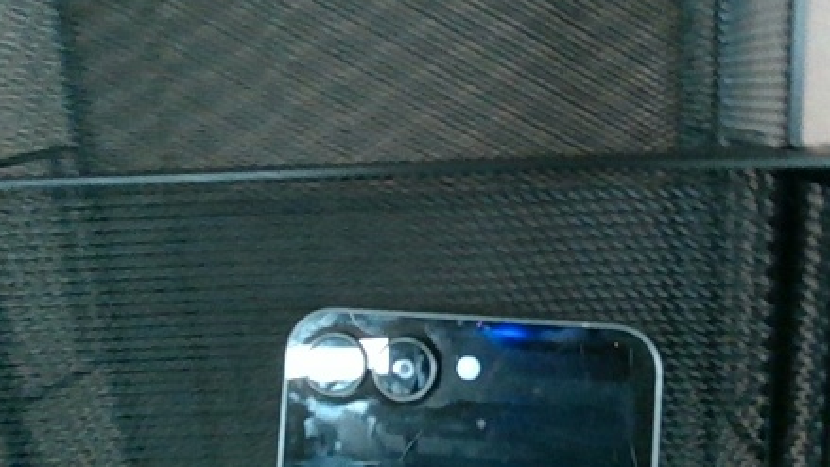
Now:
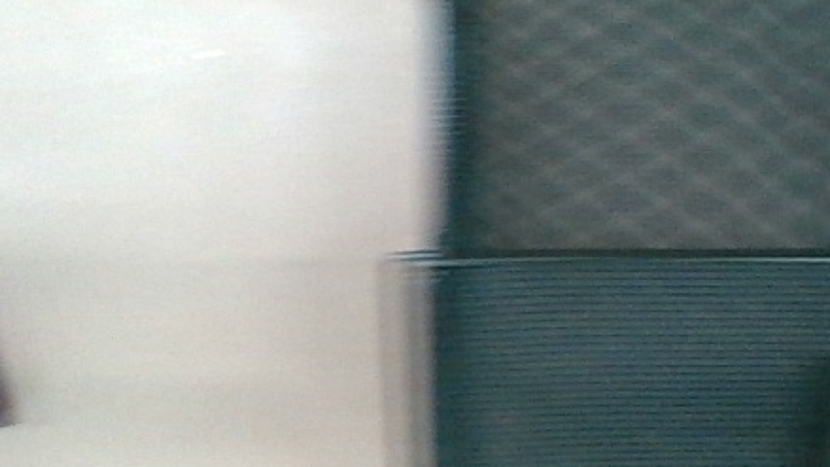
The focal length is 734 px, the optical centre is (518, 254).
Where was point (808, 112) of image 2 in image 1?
out of view
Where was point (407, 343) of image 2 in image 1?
hidden
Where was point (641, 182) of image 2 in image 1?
[298, 99]
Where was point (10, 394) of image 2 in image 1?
out of view
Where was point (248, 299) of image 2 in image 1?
out of view
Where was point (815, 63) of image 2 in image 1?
out of view
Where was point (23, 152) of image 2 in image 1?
out of view
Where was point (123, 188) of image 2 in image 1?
out of view
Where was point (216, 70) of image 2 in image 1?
out of view
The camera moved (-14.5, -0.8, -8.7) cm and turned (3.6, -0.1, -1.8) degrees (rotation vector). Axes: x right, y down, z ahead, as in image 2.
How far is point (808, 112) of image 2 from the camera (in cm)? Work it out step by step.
Same point in image 1: out of view, so can't triangulate
Depth by eye ~ 36.7 cm
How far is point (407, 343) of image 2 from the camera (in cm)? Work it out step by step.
Same point in image 1: hidden, so can't triangulate
Depth by eye ~ 38.8 cm
